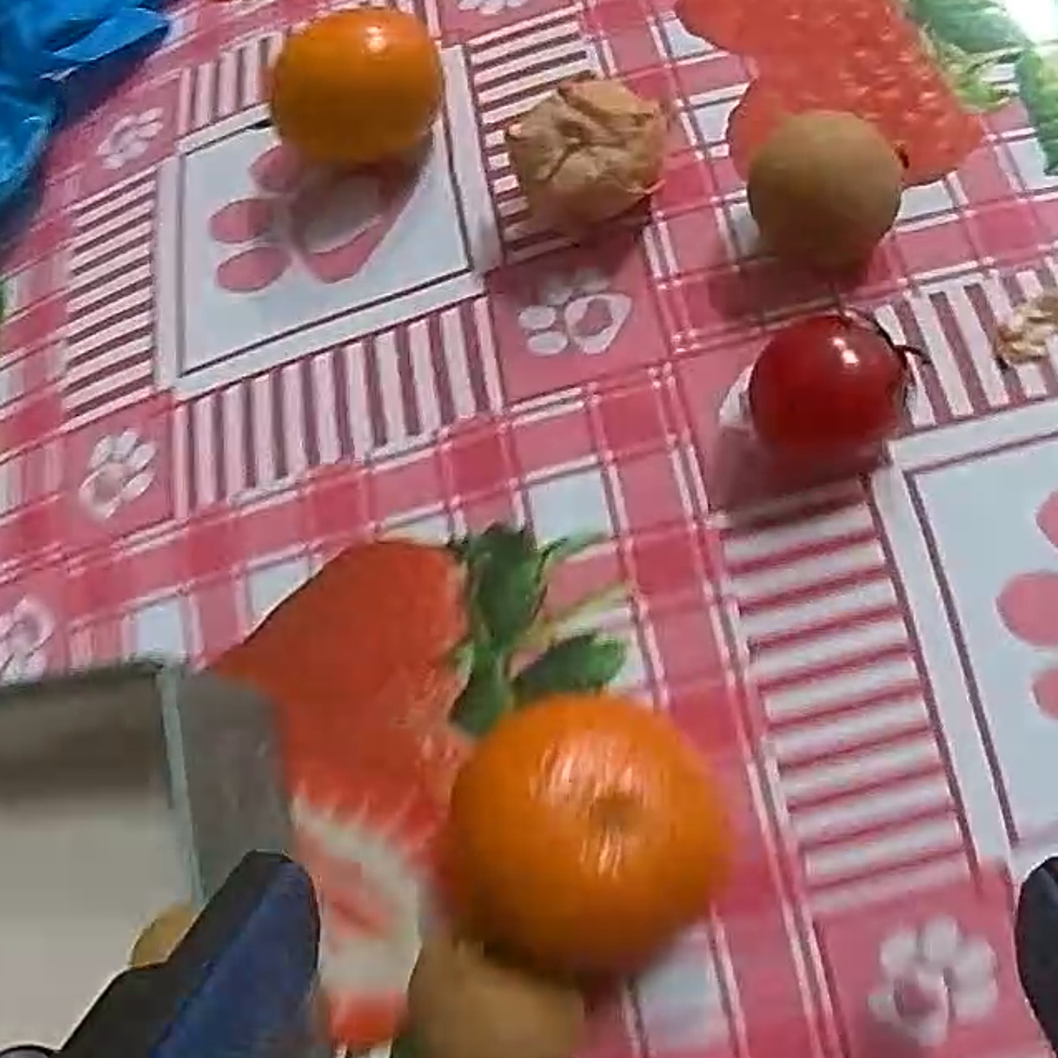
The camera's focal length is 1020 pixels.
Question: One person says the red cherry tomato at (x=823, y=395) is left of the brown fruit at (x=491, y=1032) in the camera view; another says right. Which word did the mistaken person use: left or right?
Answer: Left.

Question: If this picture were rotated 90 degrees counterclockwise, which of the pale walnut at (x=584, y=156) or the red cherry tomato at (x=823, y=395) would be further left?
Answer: The pale walnut.

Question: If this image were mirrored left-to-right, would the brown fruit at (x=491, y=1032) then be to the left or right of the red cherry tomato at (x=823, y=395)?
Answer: Right.

